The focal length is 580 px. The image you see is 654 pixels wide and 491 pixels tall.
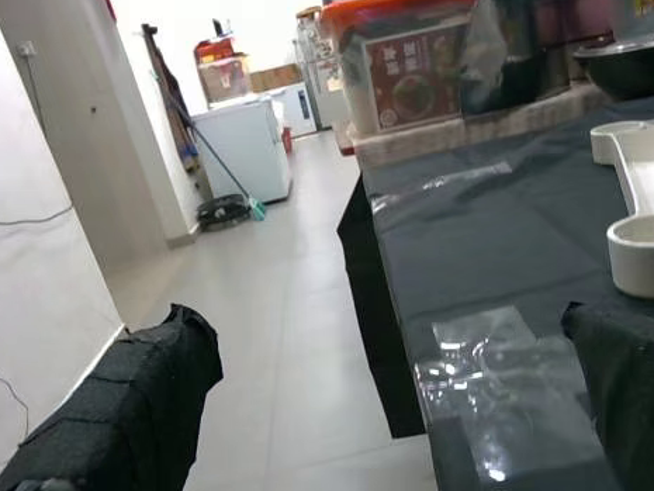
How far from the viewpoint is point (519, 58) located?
1189mm

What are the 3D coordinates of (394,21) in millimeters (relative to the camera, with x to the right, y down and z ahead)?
(135, -453, 1174)

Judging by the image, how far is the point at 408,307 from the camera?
15.46 inches

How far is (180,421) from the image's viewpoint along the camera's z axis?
0.09m

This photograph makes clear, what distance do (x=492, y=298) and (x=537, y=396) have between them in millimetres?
115

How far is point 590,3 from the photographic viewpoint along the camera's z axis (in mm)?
1151

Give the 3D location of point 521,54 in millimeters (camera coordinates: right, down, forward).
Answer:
(403, -399, 1193)

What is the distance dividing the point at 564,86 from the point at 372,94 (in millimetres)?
409

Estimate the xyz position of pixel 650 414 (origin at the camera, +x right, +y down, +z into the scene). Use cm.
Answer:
(4.4, 2.3, 7.6)

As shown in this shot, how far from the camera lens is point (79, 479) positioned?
63 millimetres

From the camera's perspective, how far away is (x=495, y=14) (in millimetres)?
1168

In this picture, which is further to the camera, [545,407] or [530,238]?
[530,238]

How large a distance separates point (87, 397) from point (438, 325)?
29.9cm

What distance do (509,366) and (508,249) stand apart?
169 mm

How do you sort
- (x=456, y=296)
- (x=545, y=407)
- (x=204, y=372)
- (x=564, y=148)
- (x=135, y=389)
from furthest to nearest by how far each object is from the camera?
(x=564, y=148) > (x=456, y=296) > (x=545, y=407) > (x=204, y=372) > (x=135, y=389)

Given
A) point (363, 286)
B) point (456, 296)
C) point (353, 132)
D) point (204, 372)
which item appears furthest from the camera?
point (353, 132)

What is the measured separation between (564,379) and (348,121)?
1090 millimetres

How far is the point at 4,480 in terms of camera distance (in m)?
0.06

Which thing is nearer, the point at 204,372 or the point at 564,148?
the point at 204,372

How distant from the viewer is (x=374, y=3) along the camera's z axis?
117.0cm

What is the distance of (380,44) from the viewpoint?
1183 mm

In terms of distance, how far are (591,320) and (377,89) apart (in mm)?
1160

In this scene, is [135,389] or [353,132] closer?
[135,389]
